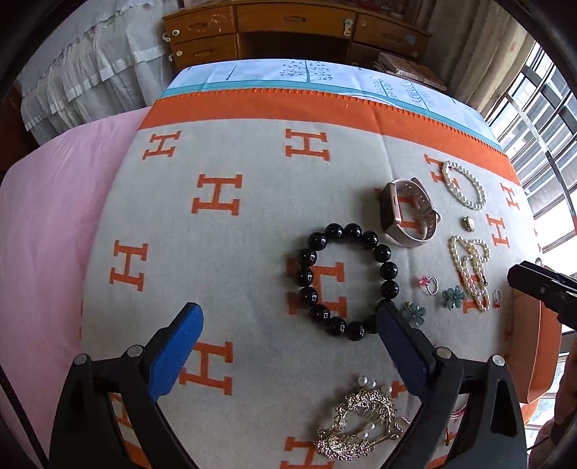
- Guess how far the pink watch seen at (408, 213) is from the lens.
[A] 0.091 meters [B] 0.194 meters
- [B] 0.194 meters
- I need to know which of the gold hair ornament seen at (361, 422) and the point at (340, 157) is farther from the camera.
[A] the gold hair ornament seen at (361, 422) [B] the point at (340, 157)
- [B] the point at (340, 157)
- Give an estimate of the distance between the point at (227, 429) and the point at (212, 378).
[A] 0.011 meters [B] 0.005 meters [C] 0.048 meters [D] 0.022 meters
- [C] 0.048 meters
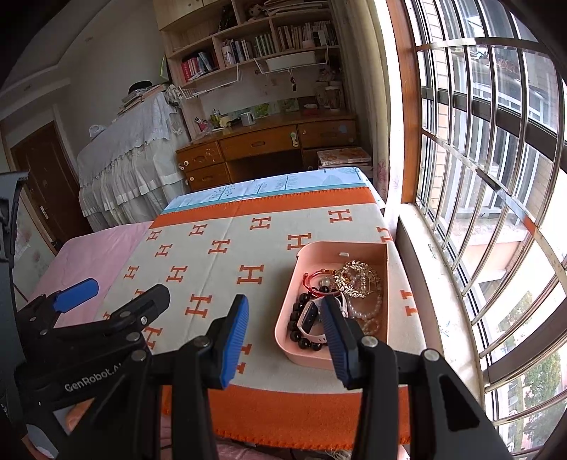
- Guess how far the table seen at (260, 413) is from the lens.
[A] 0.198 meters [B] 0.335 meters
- [A] 0.198 meters
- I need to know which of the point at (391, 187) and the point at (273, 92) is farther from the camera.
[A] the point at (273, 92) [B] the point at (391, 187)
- [A] the point at (273, 92)
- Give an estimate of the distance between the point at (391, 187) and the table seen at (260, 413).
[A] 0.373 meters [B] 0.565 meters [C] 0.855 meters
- [C] 0.855 meters
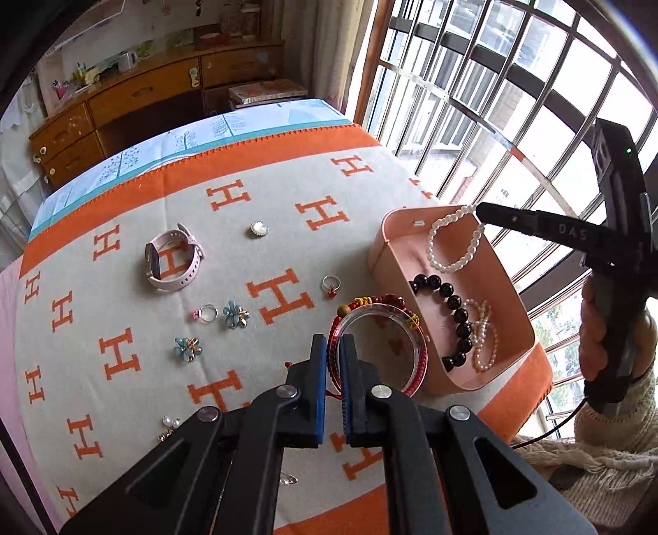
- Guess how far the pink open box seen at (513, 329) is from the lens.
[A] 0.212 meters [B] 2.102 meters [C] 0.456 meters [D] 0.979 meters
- [A] 0.212 meters
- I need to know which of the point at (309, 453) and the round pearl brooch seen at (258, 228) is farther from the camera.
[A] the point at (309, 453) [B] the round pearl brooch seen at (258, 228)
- [B] the round pearl brooch seen at (258, 228)
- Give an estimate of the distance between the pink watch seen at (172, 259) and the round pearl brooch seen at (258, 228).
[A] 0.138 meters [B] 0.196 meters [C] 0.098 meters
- [C] 0.098 meters
